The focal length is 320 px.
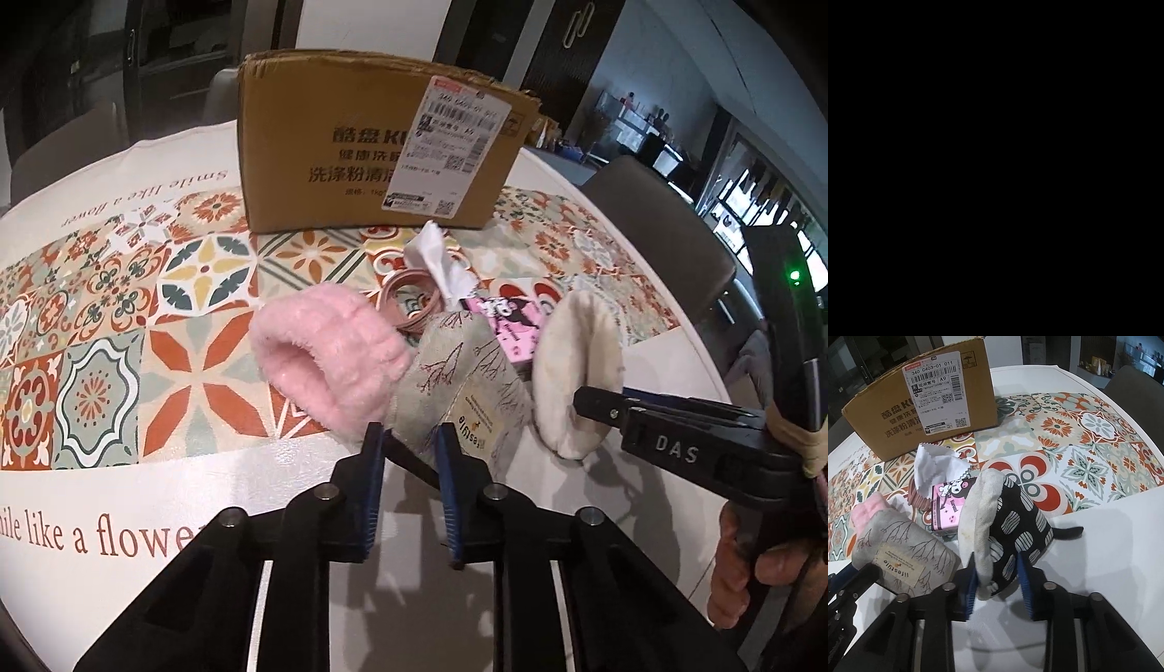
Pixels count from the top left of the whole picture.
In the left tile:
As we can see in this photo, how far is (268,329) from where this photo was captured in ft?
0.47

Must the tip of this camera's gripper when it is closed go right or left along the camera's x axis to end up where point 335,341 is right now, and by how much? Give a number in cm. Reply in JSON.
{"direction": "left", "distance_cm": 3.2}

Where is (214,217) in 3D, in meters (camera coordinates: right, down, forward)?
(-0.189, -0.130, 0.245)

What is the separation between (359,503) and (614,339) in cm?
16.2

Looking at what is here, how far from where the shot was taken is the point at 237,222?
9.66 inches

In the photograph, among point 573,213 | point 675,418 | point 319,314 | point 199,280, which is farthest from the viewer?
point 573,213

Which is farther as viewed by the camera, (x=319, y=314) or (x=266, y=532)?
(x=319, y=314)

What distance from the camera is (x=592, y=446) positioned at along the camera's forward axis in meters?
0.17

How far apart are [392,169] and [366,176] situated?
2.1cm

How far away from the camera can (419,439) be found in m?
0.12

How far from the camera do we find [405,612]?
122 millimetres

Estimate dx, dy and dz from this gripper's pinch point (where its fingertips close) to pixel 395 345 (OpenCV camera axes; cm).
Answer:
(-0.7, -3.8, 2.8)

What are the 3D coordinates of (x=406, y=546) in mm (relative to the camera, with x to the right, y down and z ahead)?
(-2, 101, 143)

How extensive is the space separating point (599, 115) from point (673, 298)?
8.568 ft

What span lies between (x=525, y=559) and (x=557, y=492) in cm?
15.0

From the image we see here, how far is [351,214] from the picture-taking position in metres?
0.25

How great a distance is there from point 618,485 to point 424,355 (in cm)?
18.8

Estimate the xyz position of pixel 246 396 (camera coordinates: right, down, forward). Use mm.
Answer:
(-95, 26, 167)

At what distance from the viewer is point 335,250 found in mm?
248

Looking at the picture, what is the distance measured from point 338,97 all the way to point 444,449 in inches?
8.59

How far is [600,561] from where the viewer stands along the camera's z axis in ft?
0.16

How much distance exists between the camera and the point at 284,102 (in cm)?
14.8

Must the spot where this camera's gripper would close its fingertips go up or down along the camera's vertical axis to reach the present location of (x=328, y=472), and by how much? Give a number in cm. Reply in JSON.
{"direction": "down", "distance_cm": 2.9}

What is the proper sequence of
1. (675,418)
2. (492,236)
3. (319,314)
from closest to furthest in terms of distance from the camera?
(675,418)
(319,314)
(492,236)

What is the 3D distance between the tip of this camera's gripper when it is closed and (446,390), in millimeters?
25

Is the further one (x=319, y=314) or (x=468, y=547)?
(x=319, y=314)
